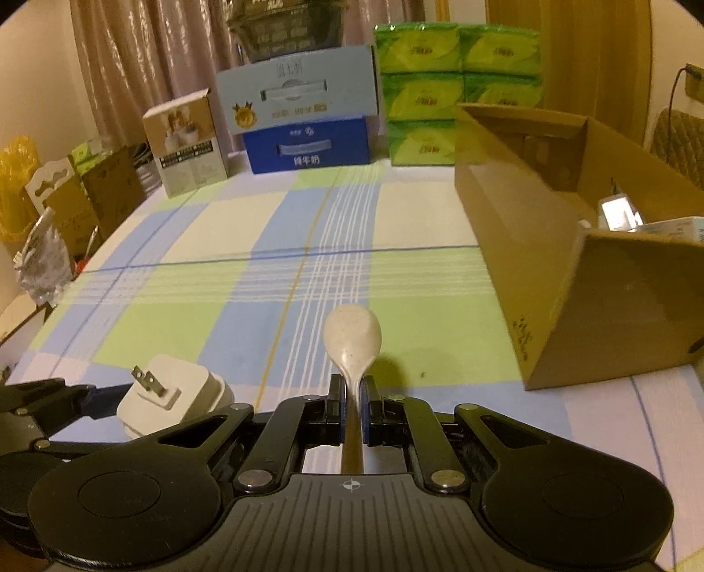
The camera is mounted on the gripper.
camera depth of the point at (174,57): 1070 millimeters
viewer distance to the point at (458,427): 83 millimeters
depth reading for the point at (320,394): 228 millimeters
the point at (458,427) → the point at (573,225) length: 114 millimeters
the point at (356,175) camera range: 506 millimeters
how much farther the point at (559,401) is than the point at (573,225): 65 millimeters
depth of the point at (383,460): 170 millimeters
